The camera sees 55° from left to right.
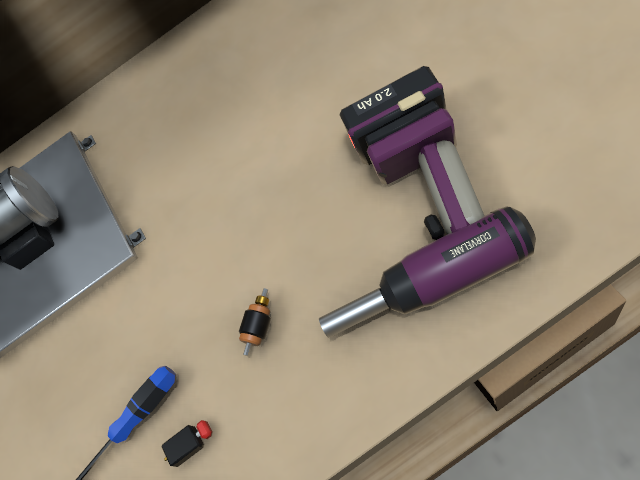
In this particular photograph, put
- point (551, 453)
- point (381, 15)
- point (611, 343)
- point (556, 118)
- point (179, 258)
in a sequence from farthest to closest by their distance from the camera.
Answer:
point (551, 453) > point (611, 343) > point (381, 15) > point (179, 258) > point (556, 118)

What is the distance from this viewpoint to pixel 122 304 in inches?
31.00

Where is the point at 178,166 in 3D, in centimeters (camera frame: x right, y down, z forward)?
(-19.7, -10.2, 85.1)

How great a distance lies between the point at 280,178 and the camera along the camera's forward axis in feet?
2.604

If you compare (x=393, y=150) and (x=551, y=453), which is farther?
(x=551, y=453)

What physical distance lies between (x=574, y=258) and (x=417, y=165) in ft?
0.666

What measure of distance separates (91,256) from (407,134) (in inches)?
17.50

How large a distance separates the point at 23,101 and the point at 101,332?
1.300 ft

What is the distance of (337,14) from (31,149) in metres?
0.512

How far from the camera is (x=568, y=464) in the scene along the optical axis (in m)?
1.365

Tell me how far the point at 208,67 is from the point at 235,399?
493 mm

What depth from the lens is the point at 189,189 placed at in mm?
830

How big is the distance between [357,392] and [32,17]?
66.6 cm

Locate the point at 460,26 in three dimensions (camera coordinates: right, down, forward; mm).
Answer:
(185, -281, 806)

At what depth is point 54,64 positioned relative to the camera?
2.979 ft

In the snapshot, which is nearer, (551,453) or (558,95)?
(558,95)

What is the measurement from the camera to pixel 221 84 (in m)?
0.889

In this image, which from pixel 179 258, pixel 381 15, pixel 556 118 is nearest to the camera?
pixel 556 118

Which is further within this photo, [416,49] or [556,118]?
[416,49]

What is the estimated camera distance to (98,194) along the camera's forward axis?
33.61 inches

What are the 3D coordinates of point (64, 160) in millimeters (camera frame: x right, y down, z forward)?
(-375, -117, 899)

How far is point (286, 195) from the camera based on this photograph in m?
0.781

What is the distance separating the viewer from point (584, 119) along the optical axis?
70.3cm
